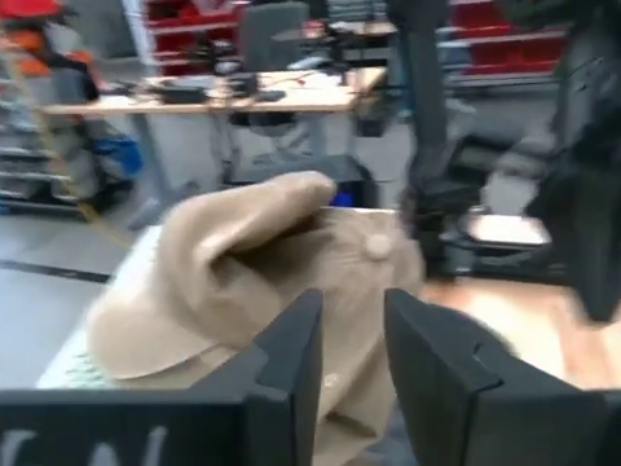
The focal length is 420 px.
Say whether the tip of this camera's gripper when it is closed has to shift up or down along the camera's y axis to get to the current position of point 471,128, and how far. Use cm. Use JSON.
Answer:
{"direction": "up", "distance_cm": 8.0}

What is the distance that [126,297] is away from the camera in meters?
0.29

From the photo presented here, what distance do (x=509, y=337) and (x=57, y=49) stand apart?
2.85 meters

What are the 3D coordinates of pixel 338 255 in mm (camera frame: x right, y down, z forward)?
(16, 13, 234)

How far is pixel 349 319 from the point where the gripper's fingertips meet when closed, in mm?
122

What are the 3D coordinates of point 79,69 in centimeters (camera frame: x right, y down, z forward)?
(-124.6, -88.3, 227.2)

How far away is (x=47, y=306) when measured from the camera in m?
2.12

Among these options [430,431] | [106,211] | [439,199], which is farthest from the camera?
[106,211]

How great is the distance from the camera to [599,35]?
250 mm

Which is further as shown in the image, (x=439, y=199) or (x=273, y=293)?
(x=439, y=199)

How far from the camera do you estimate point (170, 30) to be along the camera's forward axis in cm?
420.4

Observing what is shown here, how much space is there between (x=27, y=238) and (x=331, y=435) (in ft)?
10.20

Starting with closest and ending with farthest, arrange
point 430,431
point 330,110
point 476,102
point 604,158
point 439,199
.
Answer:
point 430,431 < point 604,158 < point 439,199 < point 330,110 < point 476,102

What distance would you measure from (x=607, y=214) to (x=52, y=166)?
3070 millimetres

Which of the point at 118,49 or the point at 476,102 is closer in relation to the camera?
the point at 476,102

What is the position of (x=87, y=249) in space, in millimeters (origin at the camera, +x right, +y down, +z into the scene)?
(-1347, 99, 2541)

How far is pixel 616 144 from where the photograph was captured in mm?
222

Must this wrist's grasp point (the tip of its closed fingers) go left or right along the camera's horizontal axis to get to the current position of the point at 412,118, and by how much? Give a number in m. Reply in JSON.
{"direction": "right", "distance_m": 0.119}

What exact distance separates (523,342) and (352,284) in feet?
1.19

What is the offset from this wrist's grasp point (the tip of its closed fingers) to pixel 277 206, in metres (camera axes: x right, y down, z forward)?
(-0.030, -0.034, 0.120)

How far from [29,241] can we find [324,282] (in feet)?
10.07

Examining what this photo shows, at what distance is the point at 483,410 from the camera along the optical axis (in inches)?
2.19

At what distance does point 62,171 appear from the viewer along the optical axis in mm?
2585

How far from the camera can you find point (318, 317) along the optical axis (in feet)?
0.29

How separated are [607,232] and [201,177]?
10.048 feet

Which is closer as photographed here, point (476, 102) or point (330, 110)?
point (330, 110)

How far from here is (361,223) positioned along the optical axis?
24.1cm
